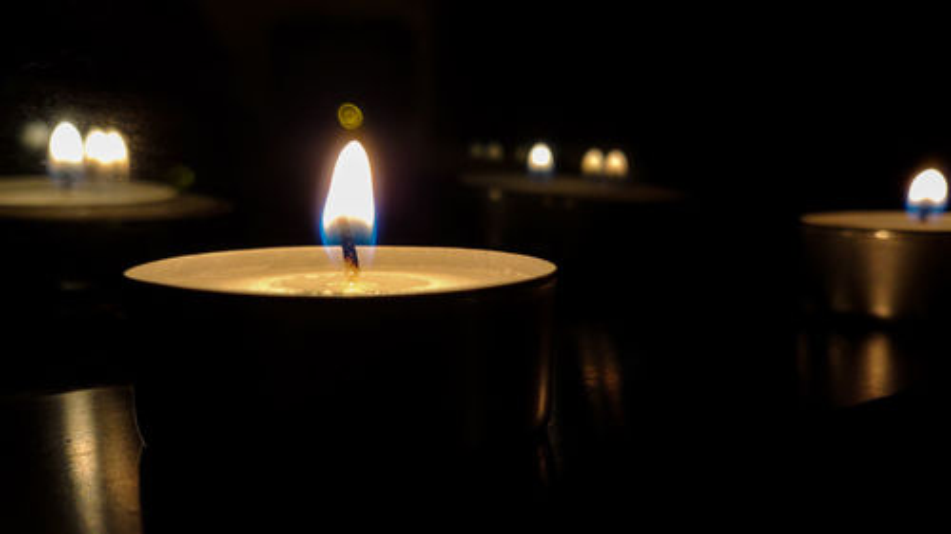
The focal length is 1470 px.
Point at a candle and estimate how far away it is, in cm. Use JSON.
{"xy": [366, 341], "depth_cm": 11.3}
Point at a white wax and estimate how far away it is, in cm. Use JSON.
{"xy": [335, 278], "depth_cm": 14.0}
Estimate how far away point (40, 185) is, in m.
0.164
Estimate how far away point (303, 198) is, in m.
0.209
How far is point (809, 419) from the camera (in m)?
0.144
